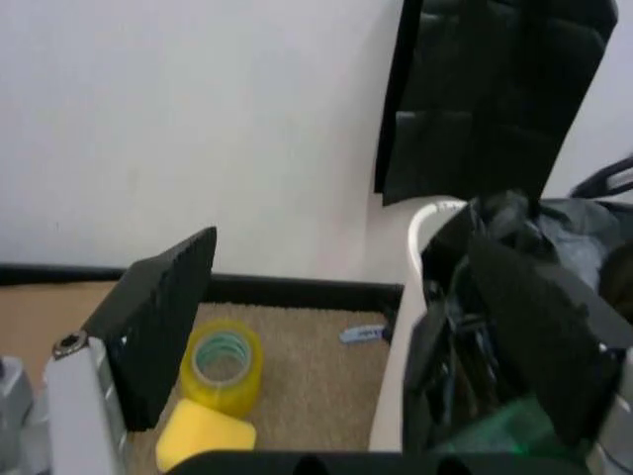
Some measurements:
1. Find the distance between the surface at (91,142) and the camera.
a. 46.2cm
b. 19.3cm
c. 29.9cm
a
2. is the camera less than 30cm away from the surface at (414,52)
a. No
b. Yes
a
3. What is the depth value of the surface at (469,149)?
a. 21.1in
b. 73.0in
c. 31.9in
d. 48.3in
a
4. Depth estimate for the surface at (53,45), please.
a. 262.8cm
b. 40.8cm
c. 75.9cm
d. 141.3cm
b
